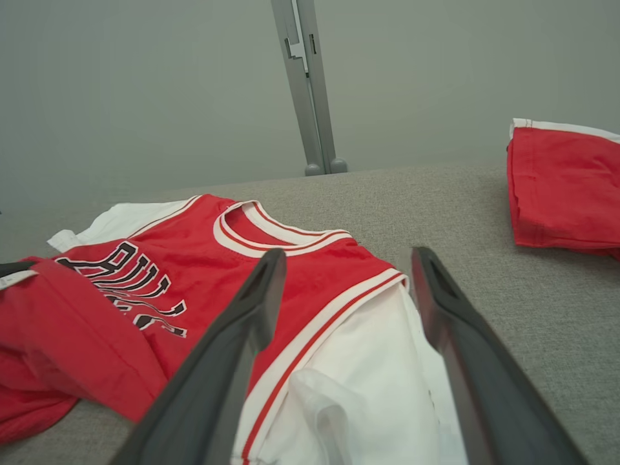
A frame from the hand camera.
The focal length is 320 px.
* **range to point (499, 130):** 62.8 cm
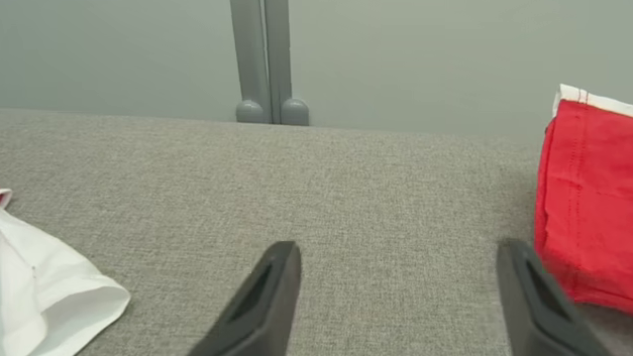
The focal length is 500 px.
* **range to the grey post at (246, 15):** 64.9 cm
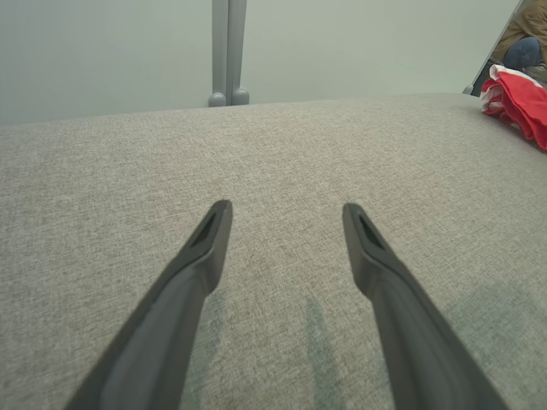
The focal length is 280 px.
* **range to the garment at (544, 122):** 31.5 cm
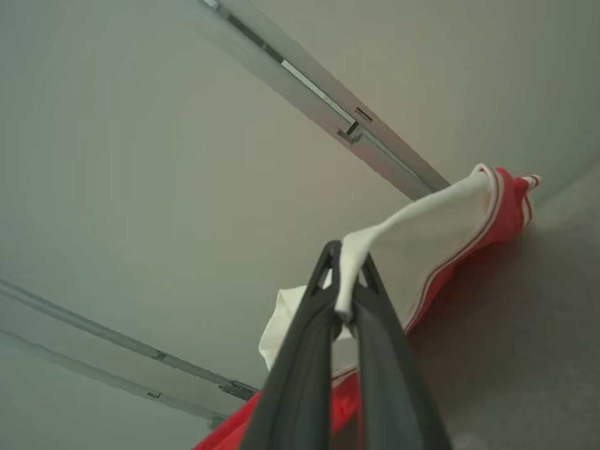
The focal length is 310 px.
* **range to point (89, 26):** 48.9 cm
